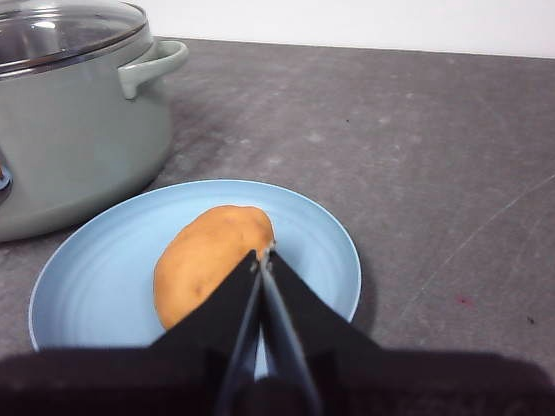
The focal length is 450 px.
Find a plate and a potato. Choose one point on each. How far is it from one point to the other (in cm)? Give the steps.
Plate: pixel (115, 277), depth ≈ 30.6 cm
Potato: pixel (205, 256), depth ≈ 24.3 cm
Offset in the image plane ≈ 7.3 cm
Depth offset = 30.6 − 24.3 = 6.3 cm
Total distance = √(offset in the image plane² + depth offset²) = √(7.3² + 6.3²) = 9.6 cm
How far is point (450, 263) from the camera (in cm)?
31.1
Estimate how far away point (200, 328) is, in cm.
8.6
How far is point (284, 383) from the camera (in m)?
0.079
